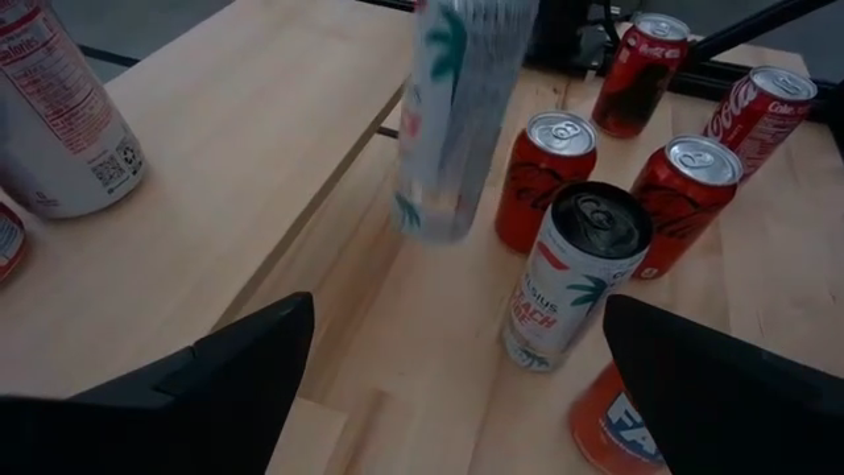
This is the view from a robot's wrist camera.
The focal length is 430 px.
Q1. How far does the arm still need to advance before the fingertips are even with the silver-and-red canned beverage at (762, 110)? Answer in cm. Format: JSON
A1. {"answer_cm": 30.3}

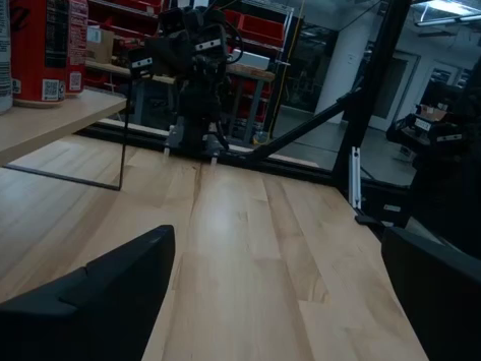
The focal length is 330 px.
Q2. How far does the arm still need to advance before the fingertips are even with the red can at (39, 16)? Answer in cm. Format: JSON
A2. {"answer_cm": 22.6}

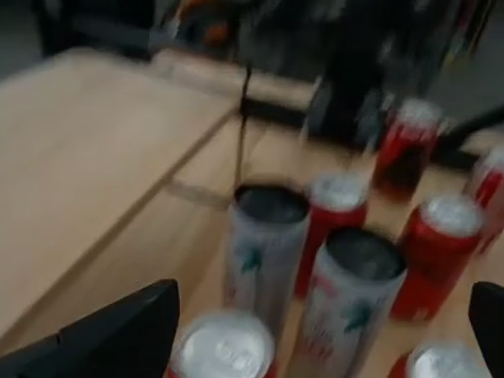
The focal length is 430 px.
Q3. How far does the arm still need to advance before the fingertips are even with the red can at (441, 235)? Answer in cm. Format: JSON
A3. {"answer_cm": 24.5}

